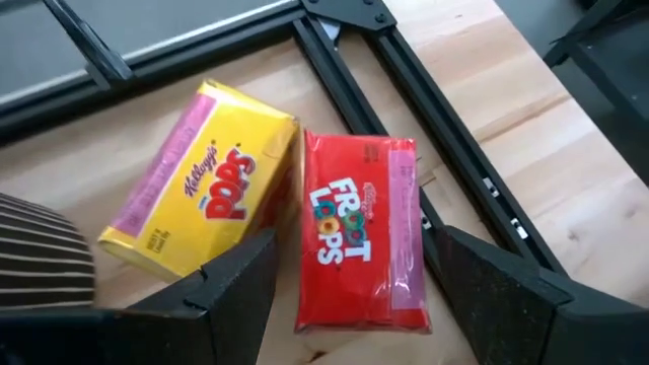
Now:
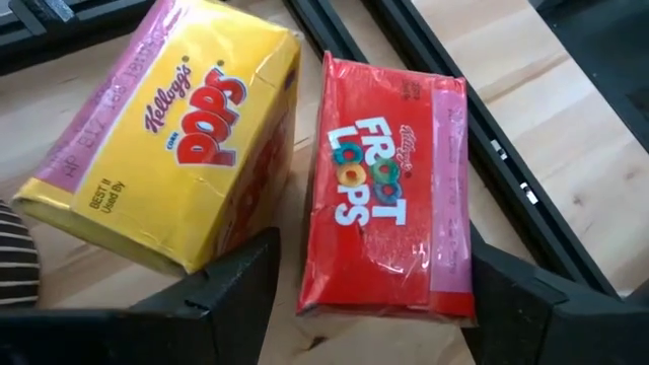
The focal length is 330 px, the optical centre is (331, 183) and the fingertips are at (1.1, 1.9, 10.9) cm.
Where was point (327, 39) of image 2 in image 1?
[338, 90]
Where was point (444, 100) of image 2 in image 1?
[398, 159]
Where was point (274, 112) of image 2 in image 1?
[277, 176]
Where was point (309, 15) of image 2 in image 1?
[323, 69]
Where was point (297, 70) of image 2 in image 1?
[297, 140]
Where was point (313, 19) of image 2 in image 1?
[326, 72]
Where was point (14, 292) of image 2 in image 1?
[75, 297]
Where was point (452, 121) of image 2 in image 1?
[404, 175]
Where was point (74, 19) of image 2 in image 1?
[132, 77]
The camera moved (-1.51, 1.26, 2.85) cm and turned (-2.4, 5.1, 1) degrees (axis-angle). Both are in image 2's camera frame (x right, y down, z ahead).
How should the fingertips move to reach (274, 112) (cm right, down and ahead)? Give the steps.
In image 1: (277, 176)
Lens distortion: small
Corrected for the turn = (277, 176) rotated by (2.4, -5.1, -1) degrees = (246, 163)
Disparity in y = 163 - 112 = 51 px
Pixels from centre = 163 - 183 = -20 px
Depth = (focal length * move down - pixels from centre * move ahead) / disparity = (330 * 1.26 - (-20) * 2.85) / 51 = (415.8 - (-57)) / 51 = 472.8 / 51 = 9.3 cm
Right of the camera = (x - centre x) * depth / focal length = (274 - 331) * 9.3 / 330 = -1.6 cm
Down from the camera = (y - centre y) * depth / focal length = (112 - 183) * 9.3 / 330 = -2.0 cm
From the fingertips = (right, down, depth) - fingertips = (-1.6, -2.0, 9.3) - (1.1, 1.9, 10.9) = (-2.7, -3.9, -1.6) cm
Between the fingers? no
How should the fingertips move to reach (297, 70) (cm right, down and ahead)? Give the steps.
In image 1: (297, 140)
Lens distortion: small
Corrected for the turn = (297, 140) rotated by (2.4, -5.1, -1) degrees = (266, 126)
Disparity in y = 126 - 70 = 56 px
Pixels from centre = 126 - 183 = -57 px
Depth = (focal length * move down - pixels from centre * move ahead) / disparity = (330 * 1.26 - (-57) * 2.85) / 56 = (415.8 - (-162.45)) / 56 = 578.25 / 56 = 10.3 cm
Right of the camera = (x - centre x) * depth / focal length = (297 - 331) * 10.3 / 330 = -1.1 cm
Down from the camera = (y - centre y) * depth / focal length = (70 - 183) * 10.3 / 330 = -3.5 cm
From the fingertips = (right, down, depth) - fingertips = (-1.1, -3.5, 10.3) - (1.1, 1.9, 10.9) = (-2.2, -5.4, -0.6) cm
Between the fingers? no
